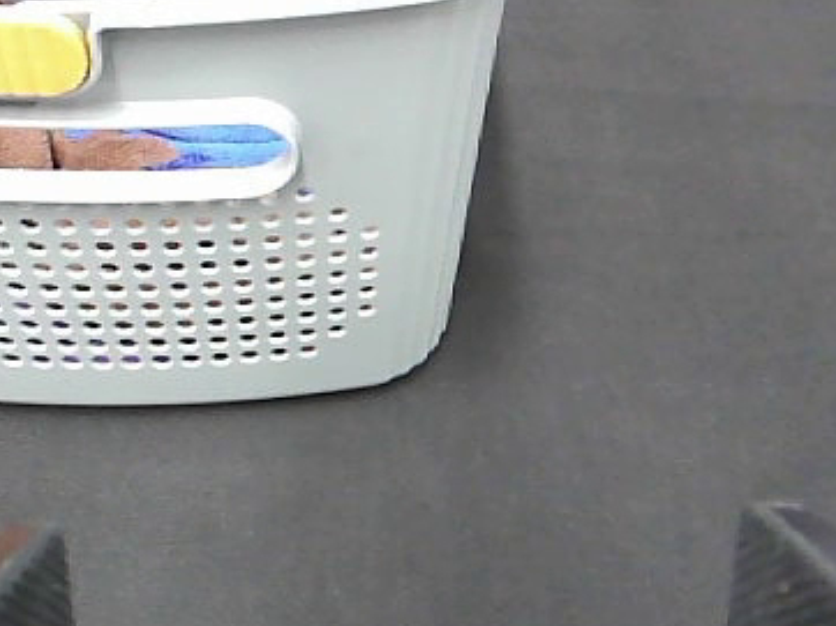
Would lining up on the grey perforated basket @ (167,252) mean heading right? no
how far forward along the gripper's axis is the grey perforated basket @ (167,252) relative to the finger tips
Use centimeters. 24 cm
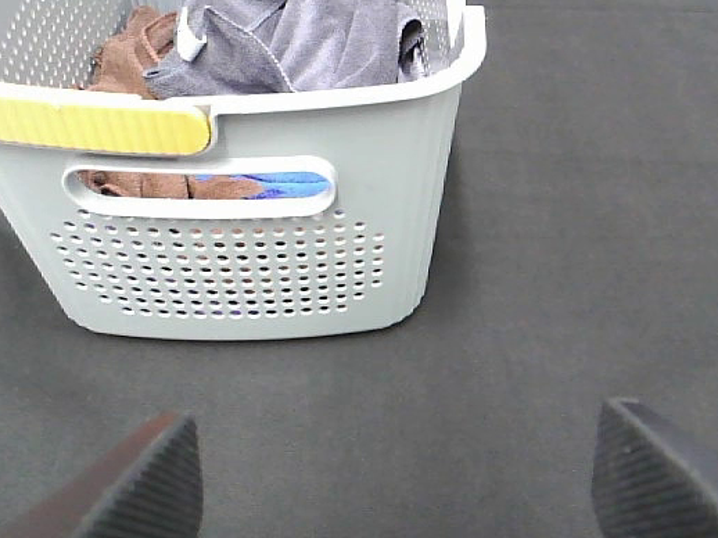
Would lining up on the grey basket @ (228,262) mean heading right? no
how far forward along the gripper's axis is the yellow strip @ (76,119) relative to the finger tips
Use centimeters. 18 cm
